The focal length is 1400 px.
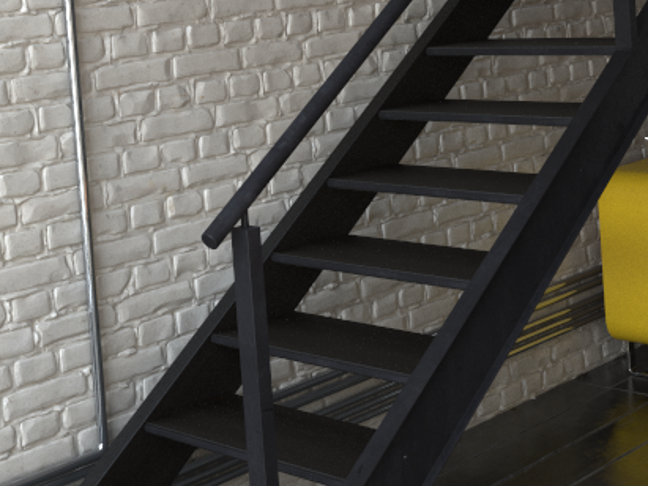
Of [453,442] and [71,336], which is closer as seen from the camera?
[453,442]

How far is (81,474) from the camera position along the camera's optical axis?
3683mm

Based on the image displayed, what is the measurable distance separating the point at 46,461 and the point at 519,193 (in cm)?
137

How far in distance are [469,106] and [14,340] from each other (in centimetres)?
147

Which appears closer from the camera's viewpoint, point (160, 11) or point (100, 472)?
point (100, 472)

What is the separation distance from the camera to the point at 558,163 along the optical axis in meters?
3.58

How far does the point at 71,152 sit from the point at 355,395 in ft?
4.42

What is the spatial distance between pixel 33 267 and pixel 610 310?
2.55 m

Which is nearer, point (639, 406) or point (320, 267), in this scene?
point (320, 267)

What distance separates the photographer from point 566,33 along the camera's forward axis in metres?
5.26

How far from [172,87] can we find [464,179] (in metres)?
0.83

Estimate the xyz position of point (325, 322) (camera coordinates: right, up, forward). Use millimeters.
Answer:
(2, -204, 3754)

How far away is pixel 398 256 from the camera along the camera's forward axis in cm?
372

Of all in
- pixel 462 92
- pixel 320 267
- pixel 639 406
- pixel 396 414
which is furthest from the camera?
pixel 639 406

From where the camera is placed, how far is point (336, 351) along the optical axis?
3494mm

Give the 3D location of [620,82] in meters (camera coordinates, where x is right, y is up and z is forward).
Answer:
(0.80, 0.43, 3.79)

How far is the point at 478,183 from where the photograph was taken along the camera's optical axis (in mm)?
3760

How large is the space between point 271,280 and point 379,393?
0.90 m

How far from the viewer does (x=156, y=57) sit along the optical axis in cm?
378

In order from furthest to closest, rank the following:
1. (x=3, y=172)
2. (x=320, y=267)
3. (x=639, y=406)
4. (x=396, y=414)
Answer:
(x=639, y=406) > (x=320, y=267) > (x=3, y=172) > (x=396, y=414)

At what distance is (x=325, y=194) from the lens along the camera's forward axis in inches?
157

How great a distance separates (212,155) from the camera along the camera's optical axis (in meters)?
3.95

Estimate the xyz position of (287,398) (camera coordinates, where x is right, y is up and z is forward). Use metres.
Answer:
(-0.11, -0.45, 4.28)
